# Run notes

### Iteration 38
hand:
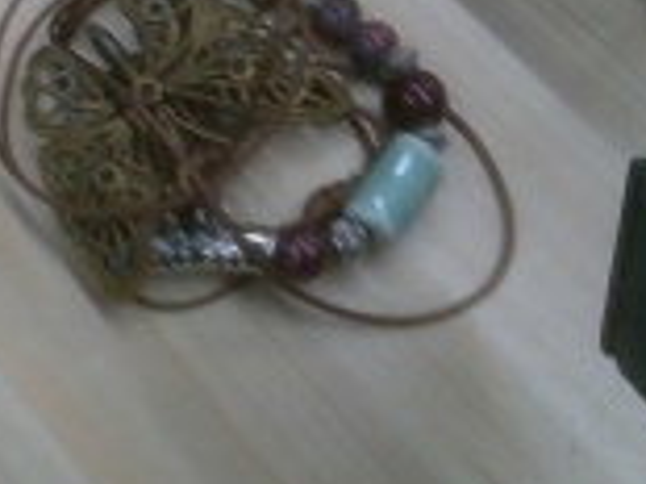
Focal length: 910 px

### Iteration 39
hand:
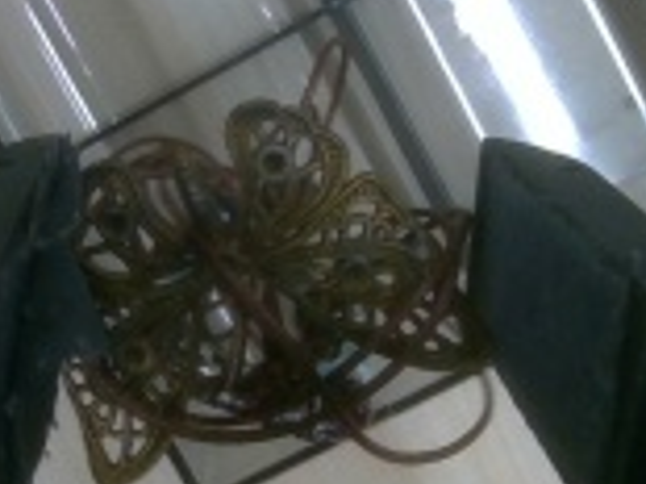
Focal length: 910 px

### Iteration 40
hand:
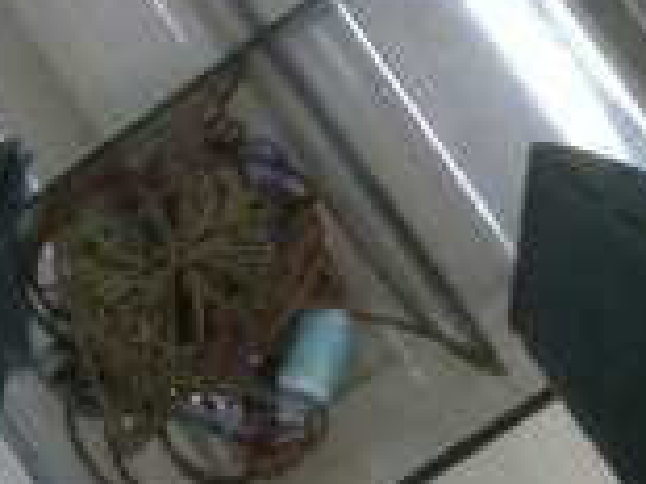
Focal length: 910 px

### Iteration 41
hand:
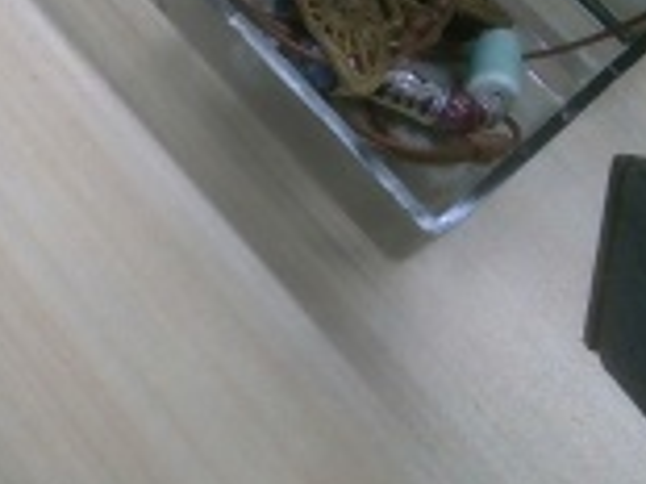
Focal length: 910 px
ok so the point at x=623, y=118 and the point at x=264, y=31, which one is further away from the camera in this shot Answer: The point at x=623, y=118.
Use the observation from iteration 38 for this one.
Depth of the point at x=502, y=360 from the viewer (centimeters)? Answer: 13.9 cm.
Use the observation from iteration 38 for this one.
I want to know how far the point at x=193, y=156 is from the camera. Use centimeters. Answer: 13.1 cm.
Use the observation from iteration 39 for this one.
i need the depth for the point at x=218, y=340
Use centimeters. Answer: 9.8 cm.
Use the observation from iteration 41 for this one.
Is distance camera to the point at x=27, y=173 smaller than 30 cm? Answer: Yes.
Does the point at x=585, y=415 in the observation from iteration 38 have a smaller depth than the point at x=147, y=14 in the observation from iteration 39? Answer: Yes.
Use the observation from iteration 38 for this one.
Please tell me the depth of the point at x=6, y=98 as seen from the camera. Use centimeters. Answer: 14.0 cm.
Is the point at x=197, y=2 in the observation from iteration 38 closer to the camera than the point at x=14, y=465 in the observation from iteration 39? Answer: No.
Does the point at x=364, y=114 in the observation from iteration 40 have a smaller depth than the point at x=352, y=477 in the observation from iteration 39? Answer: Yes.
